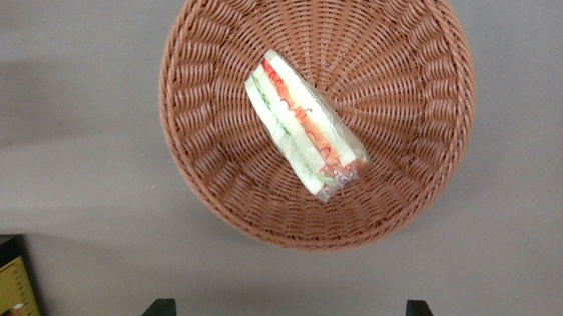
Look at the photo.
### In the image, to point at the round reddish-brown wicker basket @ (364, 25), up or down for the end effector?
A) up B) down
A

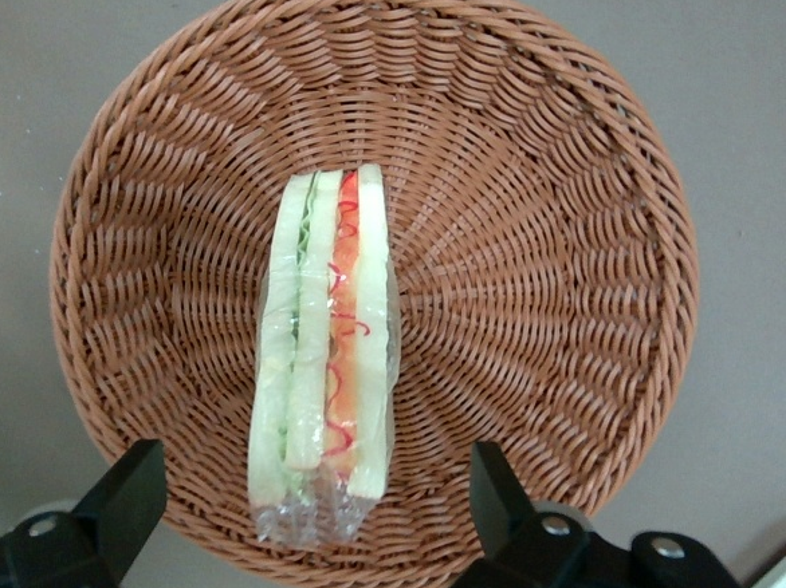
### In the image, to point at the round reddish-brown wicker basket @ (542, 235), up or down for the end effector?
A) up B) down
A

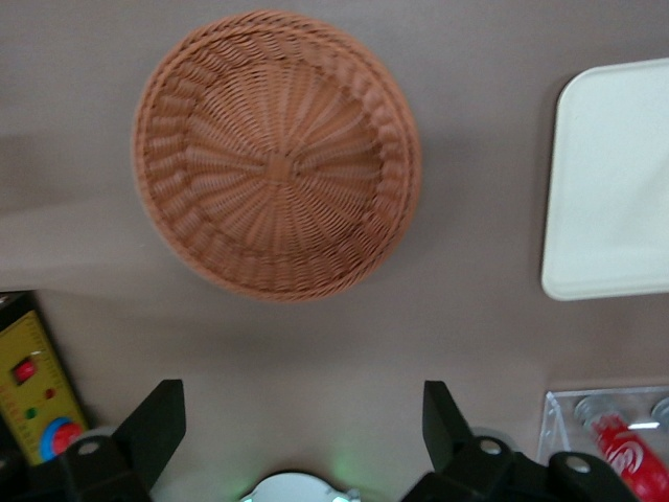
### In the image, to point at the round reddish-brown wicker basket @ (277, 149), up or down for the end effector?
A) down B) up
B

